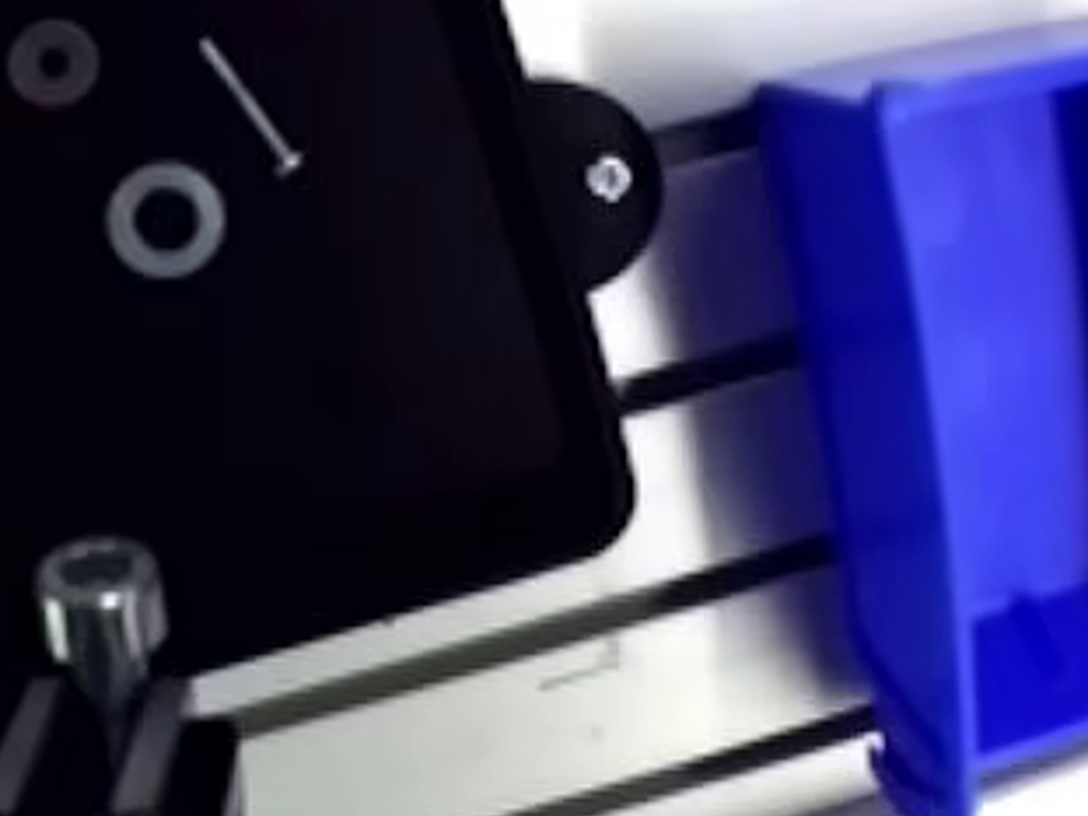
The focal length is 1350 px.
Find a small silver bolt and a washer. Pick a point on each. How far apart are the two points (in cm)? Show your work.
Small silver bolt: pixel (606, 173), depth ≈ 25.1 cm
Washer: pixel (159, 180), depth ≈ 25.4 cm
Offset in the image plane ≈ 8.8 cm
Depth offset = 25.4 − 25.1 = 0.3 cm
Distance = √(offset in the image plane² + depth offset²) = √(8.8² + 0.3²) = 8.8 cm
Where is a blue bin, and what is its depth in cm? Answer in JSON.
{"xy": [1072, 190], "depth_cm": 26.1}
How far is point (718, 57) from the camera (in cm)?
25.1
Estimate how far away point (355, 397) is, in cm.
27.7
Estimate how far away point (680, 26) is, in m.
0.25
